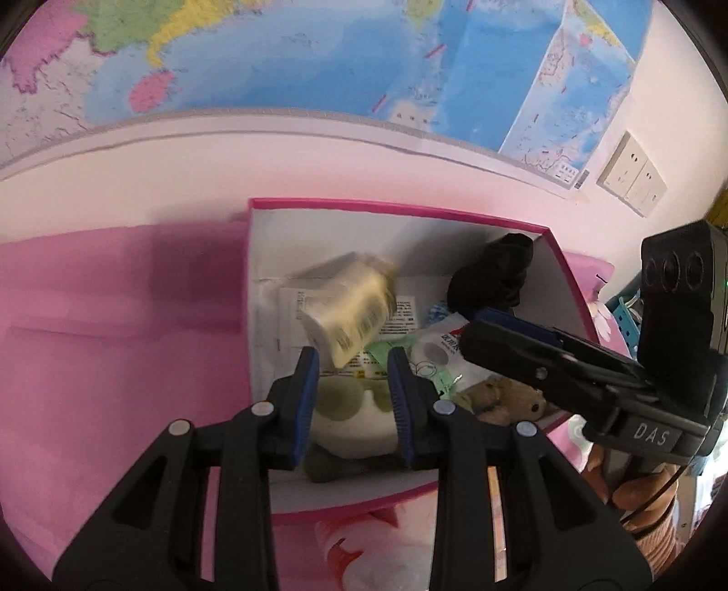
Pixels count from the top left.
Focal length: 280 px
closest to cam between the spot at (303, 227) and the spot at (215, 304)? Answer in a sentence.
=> Comparing the spot at (303, 227) and the spot at (215, 304), the smaller distance from the camera belongs to the spot at (303, 227).
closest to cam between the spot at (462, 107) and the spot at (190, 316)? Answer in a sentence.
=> Comparing the spot at (462, 107) and the spot at (190, 316), the smaller distance from the camera belongs to the spot at (462, 107).
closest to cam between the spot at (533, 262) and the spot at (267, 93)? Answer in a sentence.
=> Comparing the spot at (533, 262) and the spot at (267, 93), the smaller distance from the camera belongs to the spot at (267, 93).
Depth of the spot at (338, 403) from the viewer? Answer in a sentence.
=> The camera sees the spot at (338, 403) at a depth of 0.135 meters.
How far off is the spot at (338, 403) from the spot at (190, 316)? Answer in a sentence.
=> From the spot at (190, 316) to the spot at (338, 403) it is 0.152 meters.
